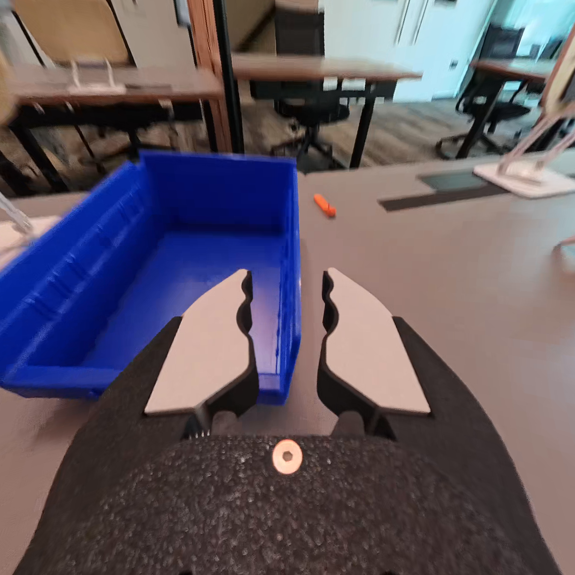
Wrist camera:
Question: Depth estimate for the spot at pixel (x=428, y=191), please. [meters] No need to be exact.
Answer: 0.5 metres.

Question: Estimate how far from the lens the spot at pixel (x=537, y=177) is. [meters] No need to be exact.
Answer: Approximately 0.6 metres.

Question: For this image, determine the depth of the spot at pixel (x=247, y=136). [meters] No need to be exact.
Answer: The camera is 2.8 metres from the spot at pixel (x=247, y=136).

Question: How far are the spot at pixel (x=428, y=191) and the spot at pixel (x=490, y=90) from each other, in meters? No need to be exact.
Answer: Approximately 2.8 metres.

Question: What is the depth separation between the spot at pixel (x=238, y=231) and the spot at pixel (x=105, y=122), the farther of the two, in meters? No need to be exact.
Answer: by 0.9 metres

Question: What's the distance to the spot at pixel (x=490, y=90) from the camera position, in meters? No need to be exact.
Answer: About 2.3 metres.

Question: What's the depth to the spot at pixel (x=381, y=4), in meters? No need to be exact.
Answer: Roughly 3.5 metres.

